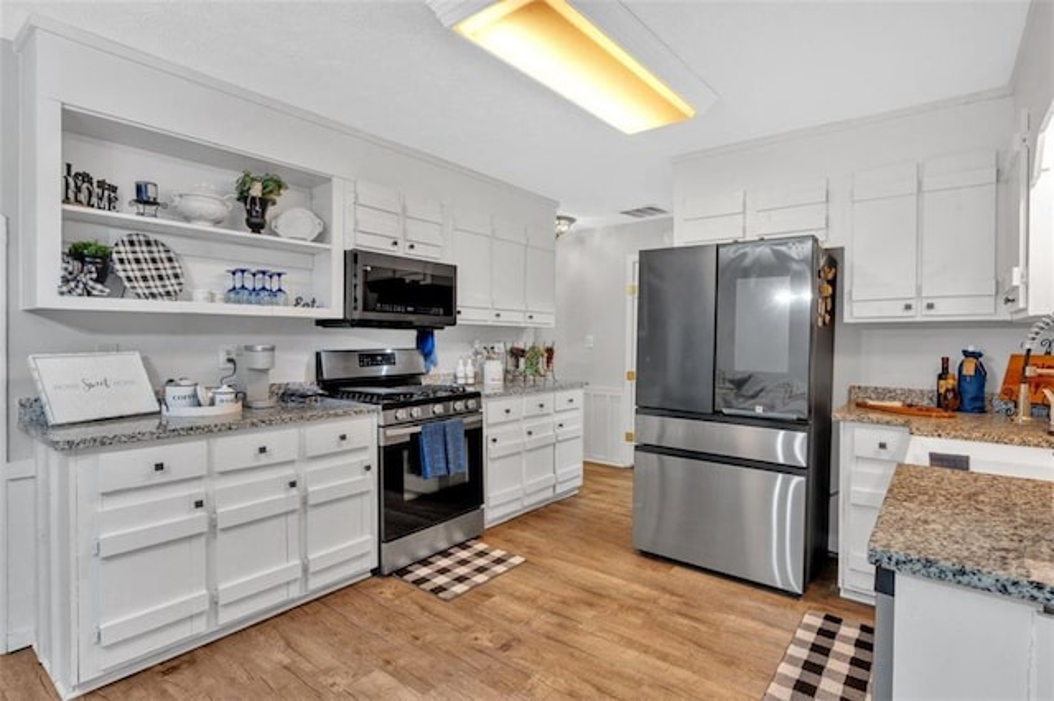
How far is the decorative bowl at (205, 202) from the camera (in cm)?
267.8
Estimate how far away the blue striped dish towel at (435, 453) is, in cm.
316.0
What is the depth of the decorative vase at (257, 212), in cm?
288.1
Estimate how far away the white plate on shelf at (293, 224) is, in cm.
310.4
